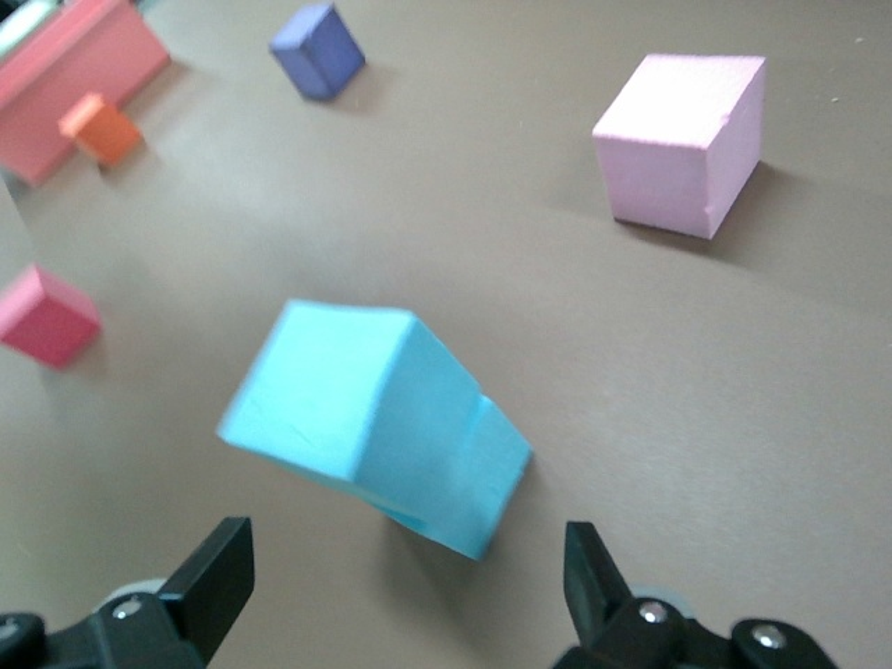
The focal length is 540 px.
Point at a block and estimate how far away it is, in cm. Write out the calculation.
Location: (679, 133)
Edge pixels: (670, 229), (682, 55)
Size in the image = √((682 - 670)² + (229 - 55)²) = 174 px
Actual size ≈ 8.8 cm
Depth = focal length × actual size / size in the image = 540 × 8.8 / 174 = 27.3 cm
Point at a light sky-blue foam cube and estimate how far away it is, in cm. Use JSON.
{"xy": [354, 397], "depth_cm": 16.7}
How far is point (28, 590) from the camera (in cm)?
37.3
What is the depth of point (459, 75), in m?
0.48
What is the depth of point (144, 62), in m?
0.85
